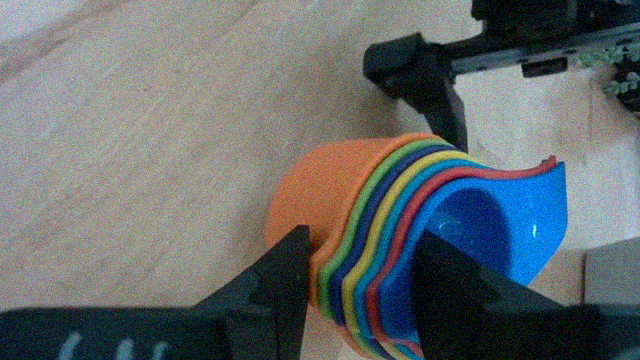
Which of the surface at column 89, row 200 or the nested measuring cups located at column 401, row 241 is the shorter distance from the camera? nested measuring cups located at column 401, row 241
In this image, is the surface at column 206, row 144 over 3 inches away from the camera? yes
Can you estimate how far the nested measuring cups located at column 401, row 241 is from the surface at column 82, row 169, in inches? 5.2
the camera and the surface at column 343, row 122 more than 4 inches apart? yes
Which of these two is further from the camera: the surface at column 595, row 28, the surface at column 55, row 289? surface at column 595, row 28
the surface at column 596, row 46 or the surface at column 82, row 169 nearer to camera surface at column 82, row 169
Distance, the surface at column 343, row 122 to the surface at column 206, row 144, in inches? 3.3
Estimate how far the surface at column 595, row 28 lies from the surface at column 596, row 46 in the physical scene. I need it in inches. 0.4
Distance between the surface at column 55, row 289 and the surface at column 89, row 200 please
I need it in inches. 1.4
